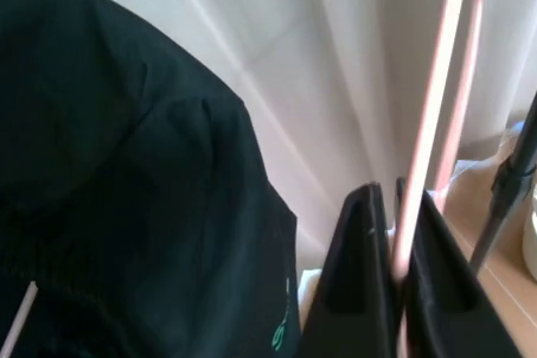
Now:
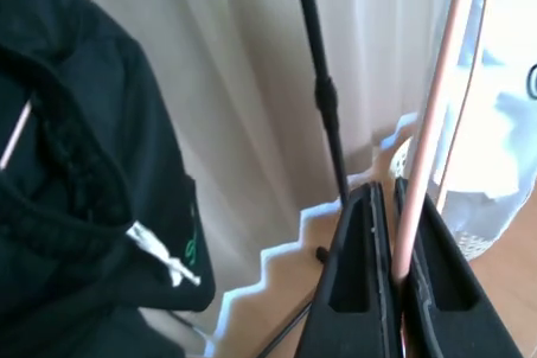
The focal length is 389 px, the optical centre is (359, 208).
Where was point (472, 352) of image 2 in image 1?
on the gripper
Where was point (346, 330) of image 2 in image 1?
on the gripper
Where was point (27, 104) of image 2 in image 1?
[38, 284]
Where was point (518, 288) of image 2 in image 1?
out of view
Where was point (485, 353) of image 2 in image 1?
on the gripper
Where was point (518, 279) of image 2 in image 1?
out of view
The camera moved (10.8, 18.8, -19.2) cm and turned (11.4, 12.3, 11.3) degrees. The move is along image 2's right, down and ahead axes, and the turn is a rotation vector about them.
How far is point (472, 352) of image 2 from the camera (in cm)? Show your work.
Match in image 1: it moves with the camera, so can't triangulate
Depth ~ 7.1 cm
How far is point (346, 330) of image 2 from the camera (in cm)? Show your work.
Match in image 1: it moves with the camera, so can't triangulate
Depth ~ 7.7 cm
